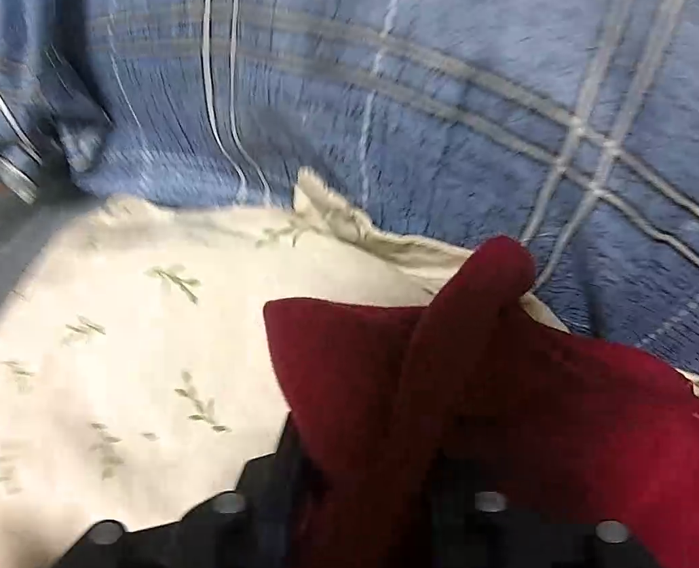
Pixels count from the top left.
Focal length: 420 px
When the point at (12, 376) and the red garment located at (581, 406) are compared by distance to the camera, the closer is the red garment located at (581, 406).
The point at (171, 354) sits 147mm from the camera.
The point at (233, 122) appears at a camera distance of 193mm.
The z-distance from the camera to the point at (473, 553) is 64mm.
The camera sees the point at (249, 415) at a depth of 137mm.
